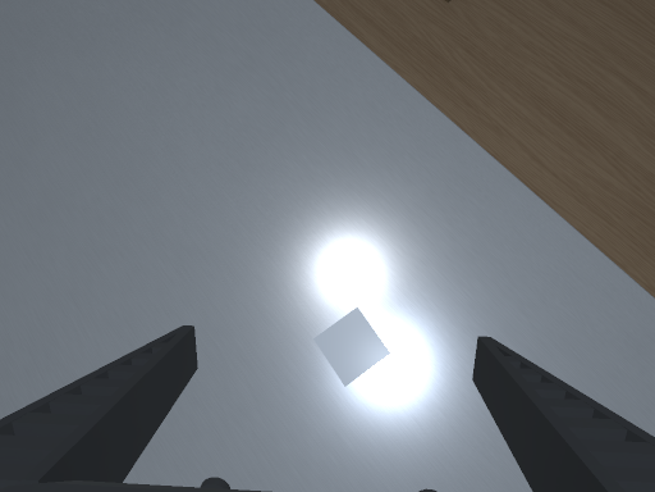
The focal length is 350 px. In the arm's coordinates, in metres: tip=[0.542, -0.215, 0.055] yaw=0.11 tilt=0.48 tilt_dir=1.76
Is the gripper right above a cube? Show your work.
Cube: at (351, 346)
Where the gripper would land: (343, 342)
Gap right in the picture ~ 0.006 m
Gap up in the picture ~ -0.003 m
Picture right, in the arm's axes = (cos(yaw), sin(yaw)) = (cos(0.11), sin(0.11)) = (0.994, 0.110)
Picture up, in the arm's axes = (-sin(yaw), cos(yaw)) = (-0.110, 0.994)
Move = gap right * picture right + gap up * picture up = 0.006 * (0.994, 0.110) + (-0.003) * (-0.110, 0.994) = (0.006, -0.002) m
New position = tip + move = (0.542, -0.215) + (0.006, -0.002) = (0.548, -0.217) m
Distance to move = sqrt(0.006**2 + (-0.002)**2) = 0.006 m
Lined up (within 0.02 m)? 0.006 < 0.02, so yes
